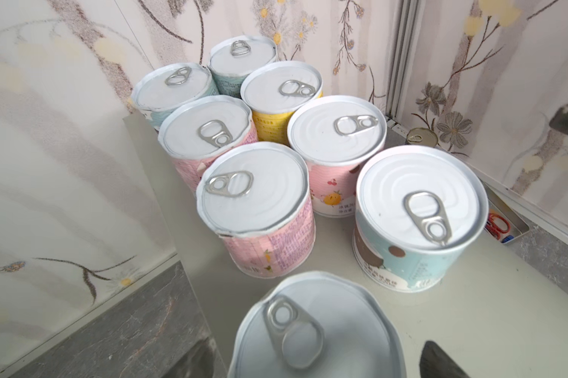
**Where does the pale teal can seen at <180, 82> sit laterally compared with the fingertips in cm? A rough figure will do. Return JSON. Use signs: + is right.**
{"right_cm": -13}

**If the gripper were to line up with the pink can seen at <253, 195>, would it shift left or right? Return JSON.**
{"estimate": "left"}

**how do i move the hand so it points straight at the blue can seen at <422, 202>, left/right and up/down
Measure in cm. A rough figure will do. Return JSON. Use signs: + is right and up.**
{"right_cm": 6, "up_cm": 2}

**What's the depth of the blue can seen at <422, 202> in this frame in cm? A rough figure will do. Return JSON.**
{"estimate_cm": 15}

**Along the approach axis only, how far from the fingertips to the pink can seen at <253, 195> in cm? A rough figure will do. Return JSON.**
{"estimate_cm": 9}

